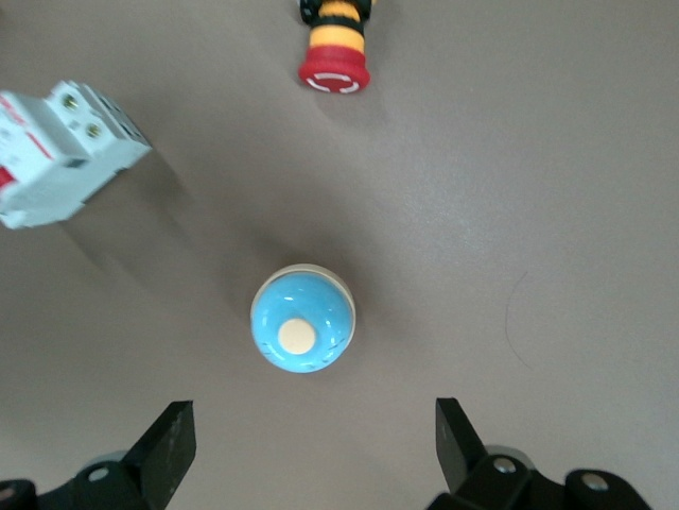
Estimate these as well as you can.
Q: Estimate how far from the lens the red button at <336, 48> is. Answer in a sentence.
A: The red button at <336, 48> has a depth from the camera of 8.0 in.
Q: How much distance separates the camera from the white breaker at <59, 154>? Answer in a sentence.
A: The distance from the camera to the white breaker at <59, 154> is 7.4 in.
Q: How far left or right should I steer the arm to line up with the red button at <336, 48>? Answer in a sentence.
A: With respect to the gripper tips, the lateral displacement of the red button at <336, 48> is 0.3 in right.
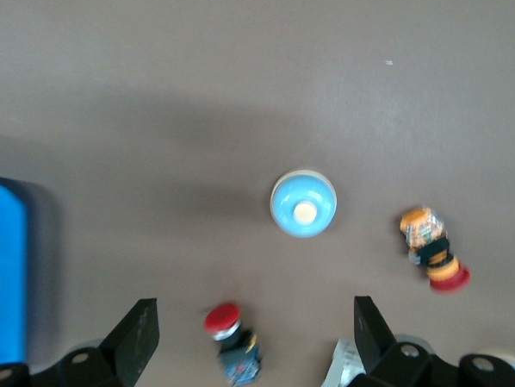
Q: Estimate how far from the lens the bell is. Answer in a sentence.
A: The bell has a depth from the camera of 11.6 in.
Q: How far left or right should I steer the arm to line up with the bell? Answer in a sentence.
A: With respect to the gripper tips, the lateral displacement of the bell is 1.4 in right.
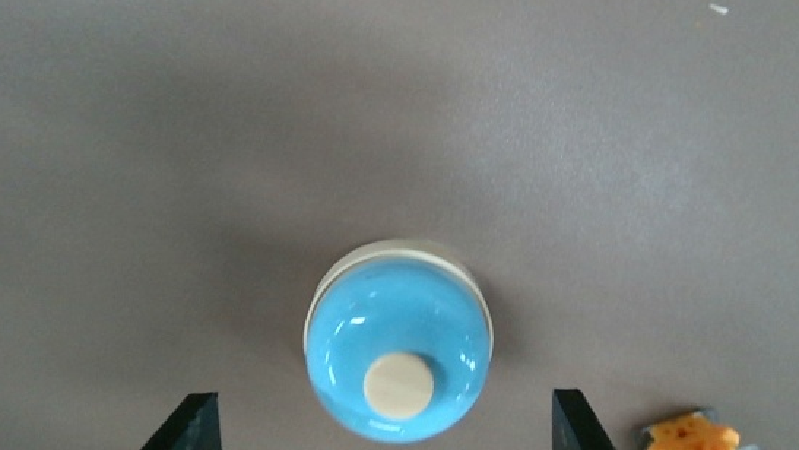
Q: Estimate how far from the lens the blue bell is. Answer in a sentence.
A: The blue bell has a depth from the camera of 6.4 in.
